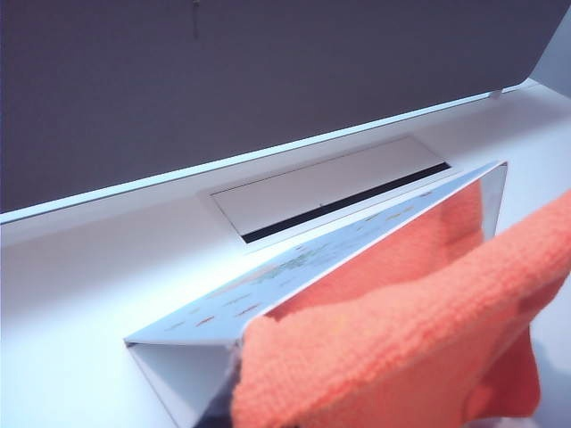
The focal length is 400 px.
(1) what depth is point (x=404, y=70) at
Report lengths in inches.
Solution: 25.1 inches
(2) What's the z-distance of point (x=340, y=207) from the camera? Report lengths in inches.
Solution: 21.1 inches
(3) From point (x=176, y=352), how far is point (x=404, y=70)? Report lengths in inches.
Solution: 20.7 inches
(4) Check: point (x=176, y=352) nearer than 20 inches to camera? Yes or no?
Solution: Yes
(5) how far apart point (x=173, y=249) and point (x=340, y=207)
Report lengths in inches.
Solution: 8.7 inches
(6) In this picture, how far from the camera is point (x=248, y=238)? Report lengths in inches.
Solution: 18.5 inches
(7) Could you estimate how far point (x=73, y=181) is from the camera? Report lengths in inches.
Solution: 17.1 inches
